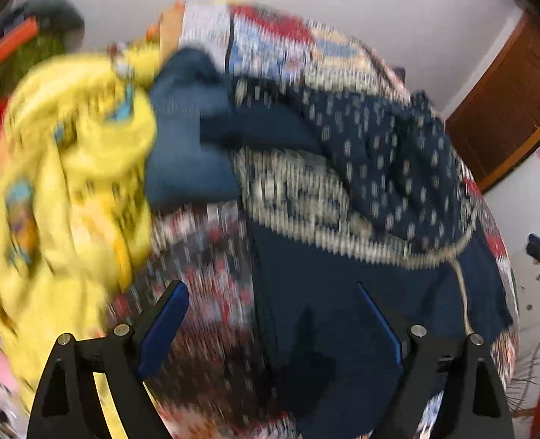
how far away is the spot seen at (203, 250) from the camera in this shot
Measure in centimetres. 21.0 centimetres
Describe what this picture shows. A gripper with black and blue fingers is held over a pile of clothes and fabrics, including yellow, dark blue and patterned pieces.
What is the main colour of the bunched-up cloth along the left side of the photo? Bright yellow
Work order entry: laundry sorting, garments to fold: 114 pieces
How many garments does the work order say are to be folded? 114 pieces
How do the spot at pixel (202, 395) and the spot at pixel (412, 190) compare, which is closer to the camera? The spot at pixel (202, 395)
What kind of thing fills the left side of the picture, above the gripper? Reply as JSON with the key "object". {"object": "crumpled patterned cloth"}
